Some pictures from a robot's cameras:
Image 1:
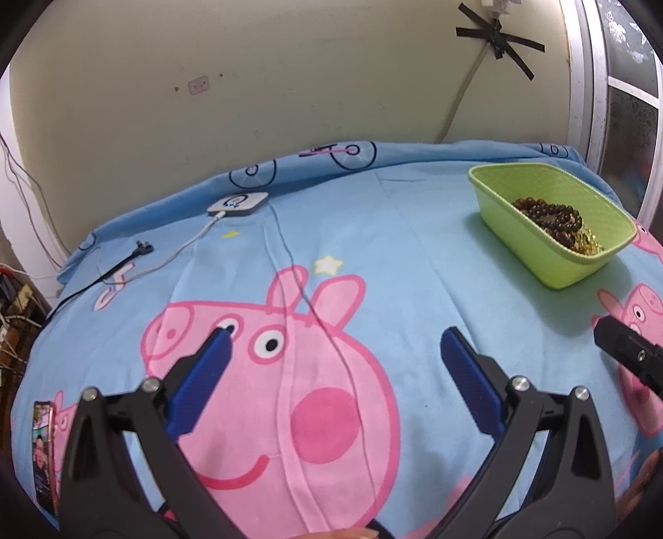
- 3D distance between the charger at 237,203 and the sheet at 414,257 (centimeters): 27
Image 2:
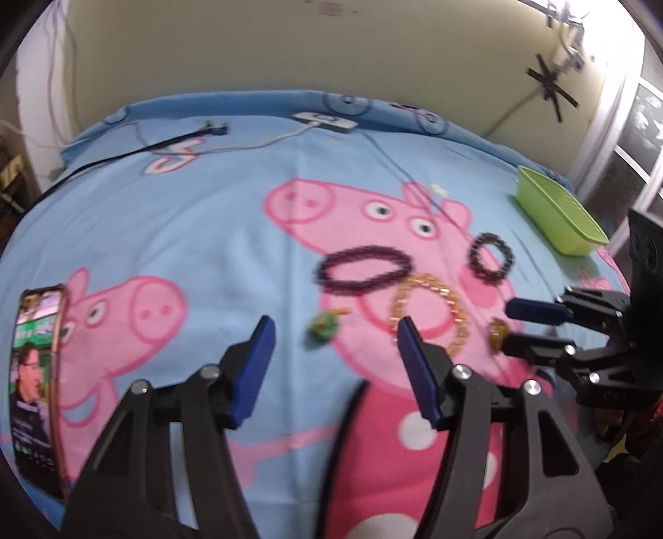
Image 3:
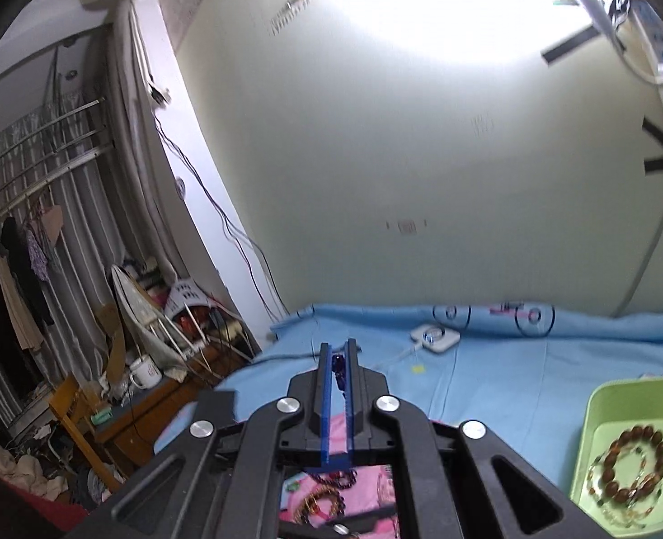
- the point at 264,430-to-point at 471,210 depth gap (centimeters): 32
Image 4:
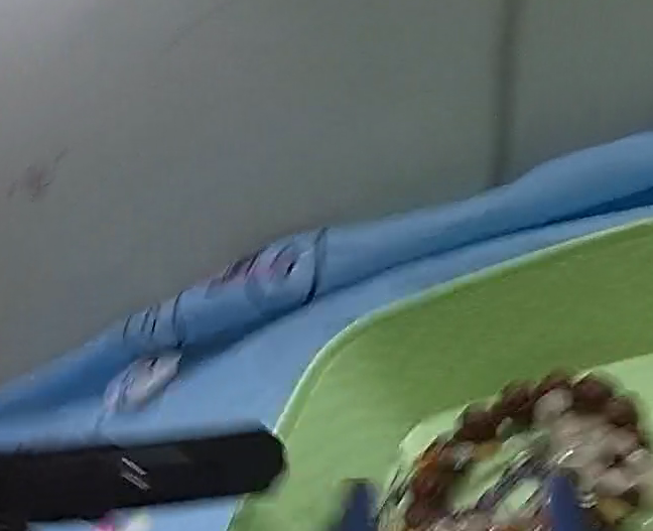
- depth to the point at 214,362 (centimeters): 48
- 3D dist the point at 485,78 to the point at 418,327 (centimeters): 19
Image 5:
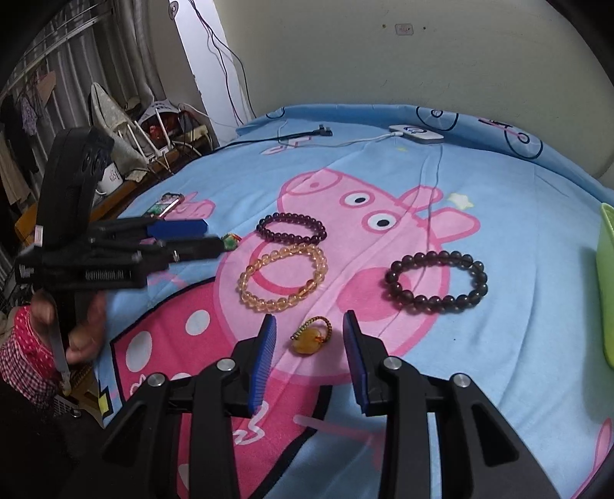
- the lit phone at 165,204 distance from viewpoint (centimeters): 34
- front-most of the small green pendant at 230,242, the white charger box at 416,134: small green pendant
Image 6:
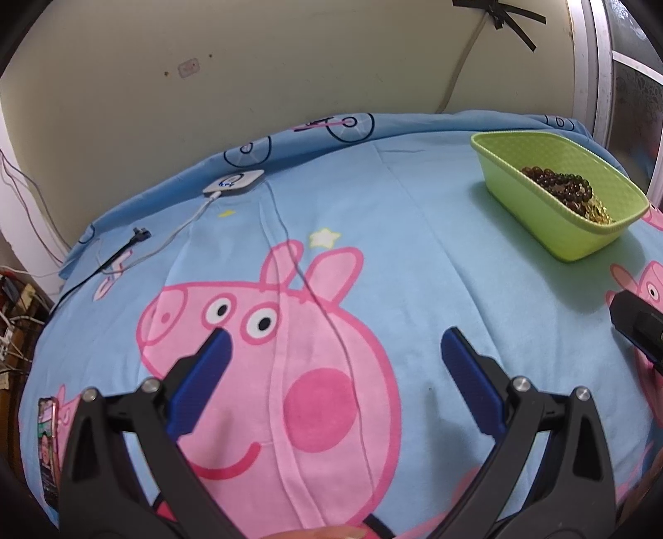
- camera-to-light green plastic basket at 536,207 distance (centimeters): 14
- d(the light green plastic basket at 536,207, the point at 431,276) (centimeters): 10
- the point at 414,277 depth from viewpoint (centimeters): 17
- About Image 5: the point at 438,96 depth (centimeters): 29
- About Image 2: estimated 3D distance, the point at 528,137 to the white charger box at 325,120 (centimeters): 50
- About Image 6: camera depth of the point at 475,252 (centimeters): 17
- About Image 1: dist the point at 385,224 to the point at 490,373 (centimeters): 21
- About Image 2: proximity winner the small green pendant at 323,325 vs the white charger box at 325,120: small green pendant
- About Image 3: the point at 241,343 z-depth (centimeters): 87
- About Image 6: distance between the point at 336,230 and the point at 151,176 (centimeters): 38
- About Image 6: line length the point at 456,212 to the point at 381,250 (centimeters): 8
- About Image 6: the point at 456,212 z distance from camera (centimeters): 21
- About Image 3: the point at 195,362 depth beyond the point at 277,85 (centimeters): 30
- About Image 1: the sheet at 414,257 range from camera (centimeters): 22
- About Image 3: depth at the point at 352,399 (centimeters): 8
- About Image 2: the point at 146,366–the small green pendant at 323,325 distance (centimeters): 11
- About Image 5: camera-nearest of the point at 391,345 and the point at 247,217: point at 391,345
